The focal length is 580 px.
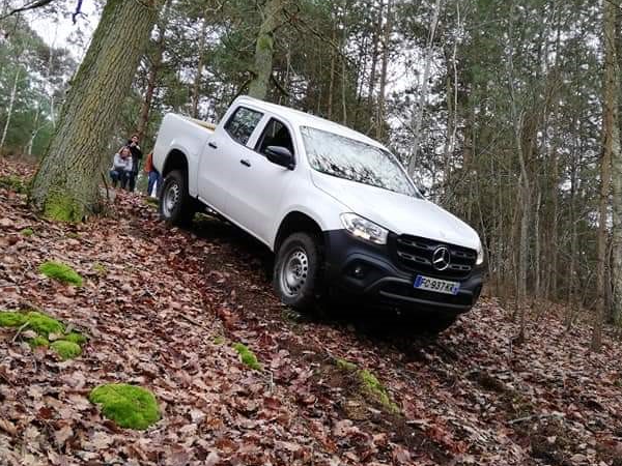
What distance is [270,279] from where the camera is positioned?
7690 mm

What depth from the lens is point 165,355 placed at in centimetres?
486

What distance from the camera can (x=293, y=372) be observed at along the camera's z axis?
5.35 m

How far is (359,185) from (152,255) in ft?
9.27

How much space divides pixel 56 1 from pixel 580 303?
1332cm

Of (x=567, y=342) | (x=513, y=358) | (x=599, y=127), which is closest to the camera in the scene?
(x=513, y=358)

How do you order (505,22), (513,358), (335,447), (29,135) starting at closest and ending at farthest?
(335,447) < (513,358) < (505,22) < (29,135)

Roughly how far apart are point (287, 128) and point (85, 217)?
9.60ft

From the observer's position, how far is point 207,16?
10954 millimetres

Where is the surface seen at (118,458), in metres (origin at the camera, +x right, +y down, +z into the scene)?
(-1.07, 1.25, 3.29)

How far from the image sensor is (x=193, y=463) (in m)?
3.45

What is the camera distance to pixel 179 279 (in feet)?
23.3

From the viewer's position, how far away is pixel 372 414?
194 inches

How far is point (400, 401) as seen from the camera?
5.46 metres

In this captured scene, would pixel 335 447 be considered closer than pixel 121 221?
Yes

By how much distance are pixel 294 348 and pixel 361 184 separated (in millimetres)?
2146

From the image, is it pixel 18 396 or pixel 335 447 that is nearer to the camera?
pixel 18 396

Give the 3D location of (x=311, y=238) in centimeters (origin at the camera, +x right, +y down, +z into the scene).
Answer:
(1, 6, 633)

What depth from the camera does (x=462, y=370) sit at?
269 inches

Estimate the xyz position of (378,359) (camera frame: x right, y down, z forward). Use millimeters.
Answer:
(722, 1344, 6248)

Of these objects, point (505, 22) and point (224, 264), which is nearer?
point (224, 264)

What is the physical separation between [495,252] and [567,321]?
3892mm

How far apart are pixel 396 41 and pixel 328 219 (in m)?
13.1
